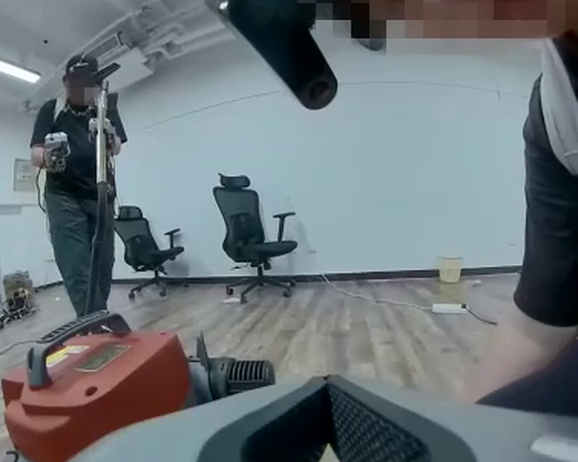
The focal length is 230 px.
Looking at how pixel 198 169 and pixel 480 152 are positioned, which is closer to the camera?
pixel 480 152

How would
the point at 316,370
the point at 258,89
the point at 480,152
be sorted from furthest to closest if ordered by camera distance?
the point at 258,89 → the point at 480,152 → the point at 316,370

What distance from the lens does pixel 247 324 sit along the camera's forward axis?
143.2cm

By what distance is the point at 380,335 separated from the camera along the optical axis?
3.548 feet

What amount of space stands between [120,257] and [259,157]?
2.64 metres

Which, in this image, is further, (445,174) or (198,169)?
(198,169)

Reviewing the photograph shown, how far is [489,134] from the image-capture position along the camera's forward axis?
2008 mm

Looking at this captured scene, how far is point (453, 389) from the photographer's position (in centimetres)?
55.4

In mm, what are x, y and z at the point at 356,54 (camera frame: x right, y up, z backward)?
(726, 2129, -2402)

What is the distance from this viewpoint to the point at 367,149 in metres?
2.37

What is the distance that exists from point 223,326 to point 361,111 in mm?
2484

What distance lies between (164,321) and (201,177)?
1839 mm

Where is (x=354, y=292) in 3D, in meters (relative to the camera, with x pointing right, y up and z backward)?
(0.582, -0.539, -1.934)

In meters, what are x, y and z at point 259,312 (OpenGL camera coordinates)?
(-0.224, -0.594, -1.638)

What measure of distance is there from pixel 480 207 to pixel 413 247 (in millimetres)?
910

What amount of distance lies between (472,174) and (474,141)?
1.249ft

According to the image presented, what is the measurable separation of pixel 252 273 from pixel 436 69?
3.26 m

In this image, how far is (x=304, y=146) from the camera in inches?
99.66

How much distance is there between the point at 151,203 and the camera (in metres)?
3.06

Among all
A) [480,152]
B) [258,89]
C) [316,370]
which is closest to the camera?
[316,370]

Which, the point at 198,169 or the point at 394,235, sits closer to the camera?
the point at 394,235

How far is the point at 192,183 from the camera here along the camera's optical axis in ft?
9.45

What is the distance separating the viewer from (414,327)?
1.09 meters
